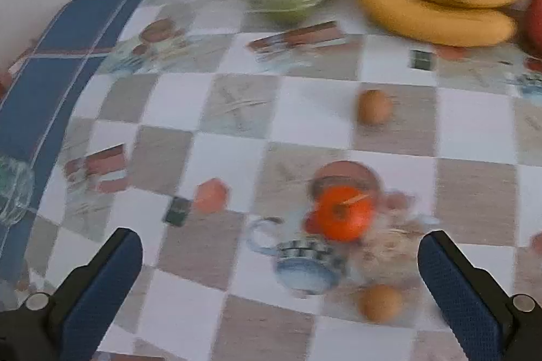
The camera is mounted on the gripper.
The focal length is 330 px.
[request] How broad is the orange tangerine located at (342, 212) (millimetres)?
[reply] 38
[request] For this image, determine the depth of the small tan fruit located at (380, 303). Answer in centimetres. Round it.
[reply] 18
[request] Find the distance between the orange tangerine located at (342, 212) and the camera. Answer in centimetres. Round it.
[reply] 20
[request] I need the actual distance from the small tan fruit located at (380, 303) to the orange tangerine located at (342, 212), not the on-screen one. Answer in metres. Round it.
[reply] 0.06
